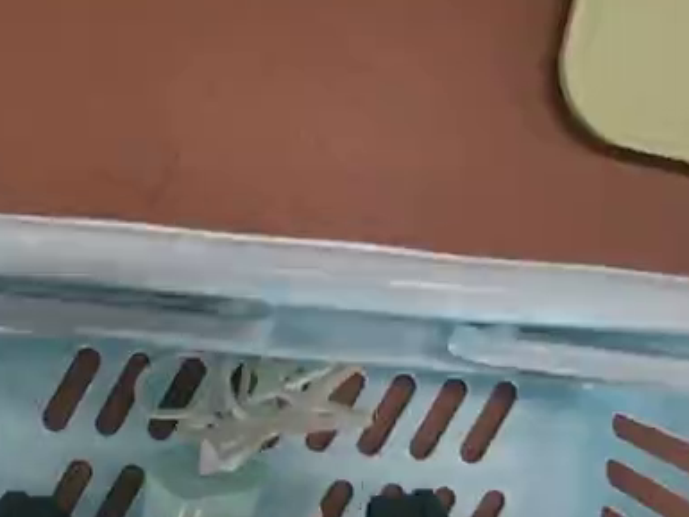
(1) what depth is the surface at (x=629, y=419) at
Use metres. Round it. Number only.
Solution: 0.28
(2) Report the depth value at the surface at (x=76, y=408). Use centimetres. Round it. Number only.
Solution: 27
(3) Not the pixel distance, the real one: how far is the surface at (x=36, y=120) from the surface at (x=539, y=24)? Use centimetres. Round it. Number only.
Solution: 21
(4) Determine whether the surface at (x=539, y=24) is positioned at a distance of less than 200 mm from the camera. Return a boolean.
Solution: False
